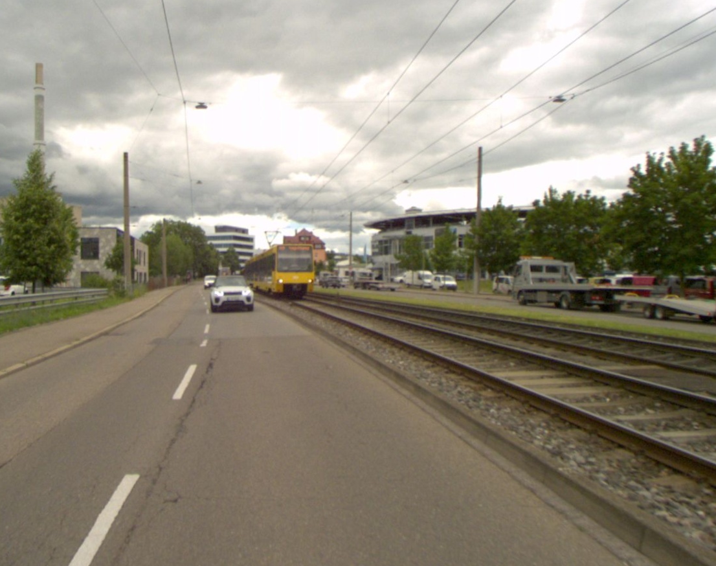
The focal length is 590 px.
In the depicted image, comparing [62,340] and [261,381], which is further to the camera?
[62,340]

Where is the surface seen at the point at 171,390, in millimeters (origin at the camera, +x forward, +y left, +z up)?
(8629, 2805, -1638)

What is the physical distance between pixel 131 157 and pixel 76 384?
4316cm

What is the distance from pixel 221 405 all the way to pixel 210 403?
290mm

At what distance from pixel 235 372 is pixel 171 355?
391 cm

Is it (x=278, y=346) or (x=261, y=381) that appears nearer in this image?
(x=261, y=381)

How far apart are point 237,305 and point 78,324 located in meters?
7.64

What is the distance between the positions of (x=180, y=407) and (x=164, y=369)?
4.00m

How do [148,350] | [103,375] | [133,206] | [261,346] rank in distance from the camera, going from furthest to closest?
[133,206], [261,346], [148,350], [103,375]

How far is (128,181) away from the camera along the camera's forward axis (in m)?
48.0

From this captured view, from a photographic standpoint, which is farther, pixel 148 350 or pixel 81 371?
pixel 148 350

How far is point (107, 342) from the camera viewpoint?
15.3 meters

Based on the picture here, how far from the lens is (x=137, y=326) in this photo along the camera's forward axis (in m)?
19.7

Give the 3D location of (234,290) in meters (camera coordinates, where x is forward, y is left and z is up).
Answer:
(25.36, 5.35, -0.31)

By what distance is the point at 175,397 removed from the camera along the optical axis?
8.18 metres

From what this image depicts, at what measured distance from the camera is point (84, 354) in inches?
527

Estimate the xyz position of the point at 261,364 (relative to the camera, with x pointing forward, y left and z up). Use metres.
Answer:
(10.91, 1.78, -1.54)

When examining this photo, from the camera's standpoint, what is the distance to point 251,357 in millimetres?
11967

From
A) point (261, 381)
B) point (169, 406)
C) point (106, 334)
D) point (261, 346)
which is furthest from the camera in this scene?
point (106, 334)

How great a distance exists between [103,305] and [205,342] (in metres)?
14.9

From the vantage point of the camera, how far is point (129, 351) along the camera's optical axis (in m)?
13.4

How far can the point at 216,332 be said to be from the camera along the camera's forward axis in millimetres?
17297

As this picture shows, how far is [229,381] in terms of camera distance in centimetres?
936
